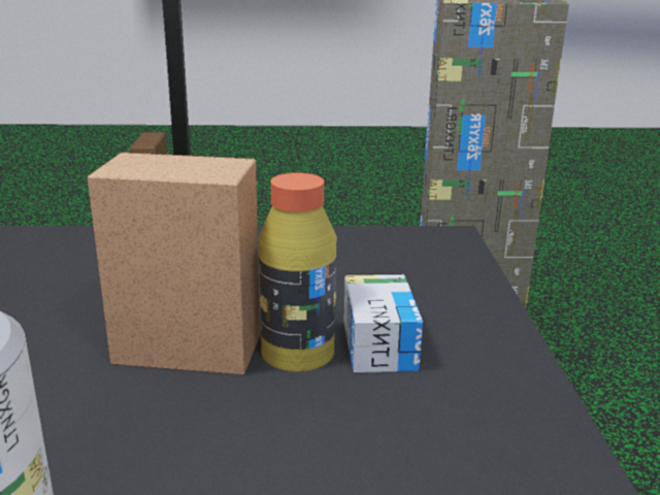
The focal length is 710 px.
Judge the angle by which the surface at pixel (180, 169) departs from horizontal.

0 deg

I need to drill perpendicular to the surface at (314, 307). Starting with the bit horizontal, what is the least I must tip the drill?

0 deg

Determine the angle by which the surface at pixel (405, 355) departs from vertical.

0 deg

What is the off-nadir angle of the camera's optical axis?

67 deg

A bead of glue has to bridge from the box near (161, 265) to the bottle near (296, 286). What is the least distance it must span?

4 millimetres

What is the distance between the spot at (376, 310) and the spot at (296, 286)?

54 millimetres

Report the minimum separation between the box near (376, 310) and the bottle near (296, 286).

9 millimetres

